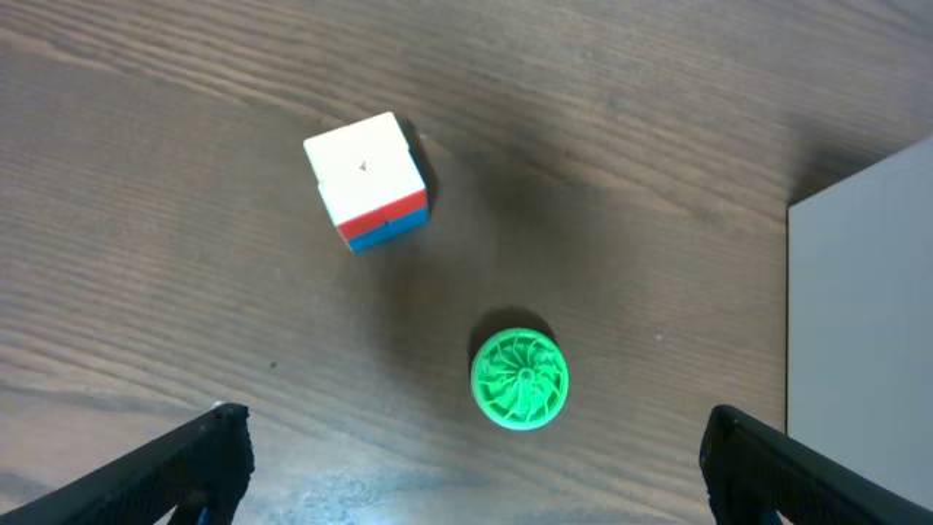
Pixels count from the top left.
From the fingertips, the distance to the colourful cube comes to 0.167 metres.
